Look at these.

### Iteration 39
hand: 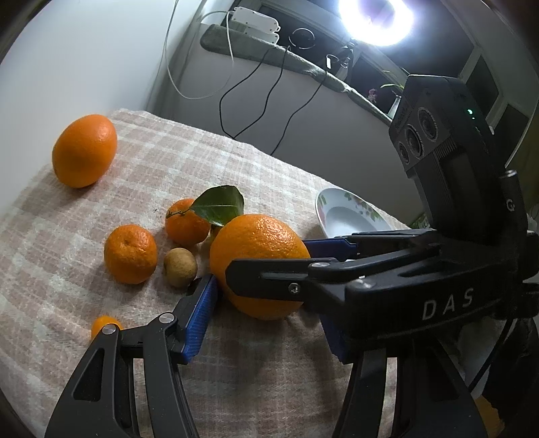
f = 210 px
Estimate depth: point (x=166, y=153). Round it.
Around 22 cm
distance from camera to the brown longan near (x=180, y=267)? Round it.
Around 13 cm
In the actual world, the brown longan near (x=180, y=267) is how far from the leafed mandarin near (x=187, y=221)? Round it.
Around 4 cm

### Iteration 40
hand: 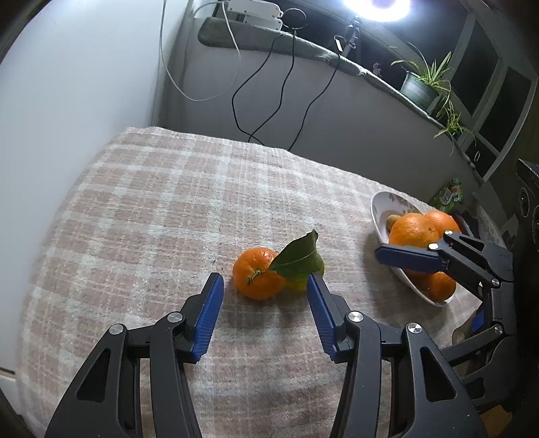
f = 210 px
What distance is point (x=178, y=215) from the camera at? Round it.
Around 17 cm
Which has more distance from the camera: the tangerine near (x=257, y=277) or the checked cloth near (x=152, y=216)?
The checked cloth
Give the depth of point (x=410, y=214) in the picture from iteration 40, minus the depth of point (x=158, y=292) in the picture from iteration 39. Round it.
8 cm
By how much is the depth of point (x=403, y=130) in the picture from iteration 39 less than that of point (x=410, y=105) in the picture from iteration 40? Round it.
36 cm
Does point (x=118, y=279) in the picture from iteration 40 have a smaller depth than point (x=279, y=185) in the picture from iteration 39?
Yes
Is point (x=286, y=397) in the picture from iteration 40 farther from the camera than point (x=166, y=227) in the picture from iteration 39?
No
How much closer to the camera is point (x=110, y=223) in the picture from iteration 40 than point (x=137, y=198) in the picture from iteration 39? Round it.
2 cm
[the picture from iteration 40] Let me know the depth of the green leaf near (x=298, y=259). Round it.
Around 13 cm
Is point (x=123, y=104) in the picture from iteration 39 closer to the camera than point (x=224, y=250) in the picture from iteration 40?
No
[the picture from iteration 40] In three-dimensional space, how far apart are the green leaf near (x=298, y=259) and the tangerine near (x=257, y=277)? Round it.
Around 3 cm
